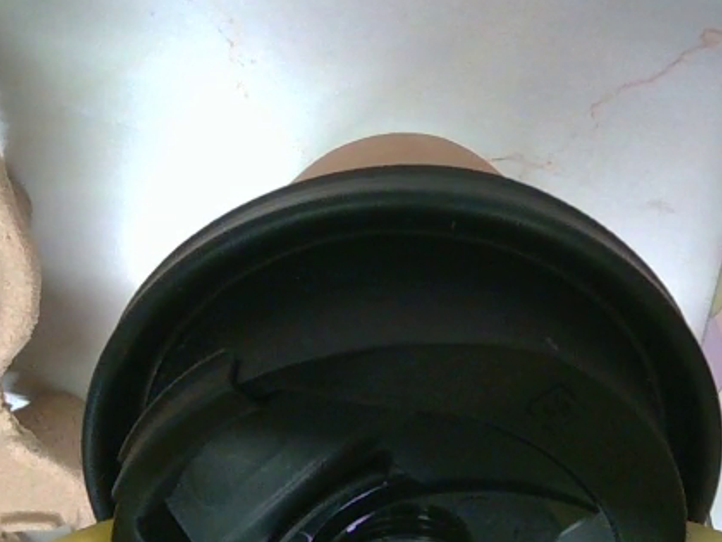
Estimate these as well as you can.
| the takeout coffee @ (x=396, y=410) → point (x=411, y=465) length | 0.007 m |
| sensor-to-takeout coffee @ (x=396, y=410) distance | 0.069 m |
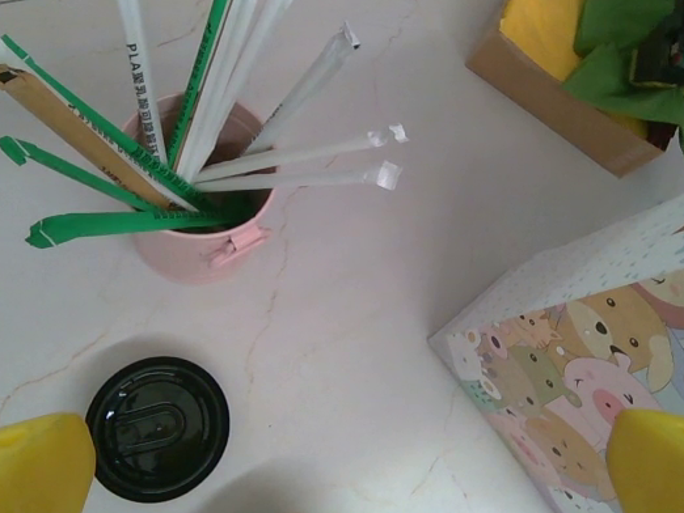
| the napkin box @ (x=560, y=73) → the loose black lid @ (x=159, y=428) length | 0.465 m |
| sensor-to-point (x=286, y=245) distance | 0.415 m |
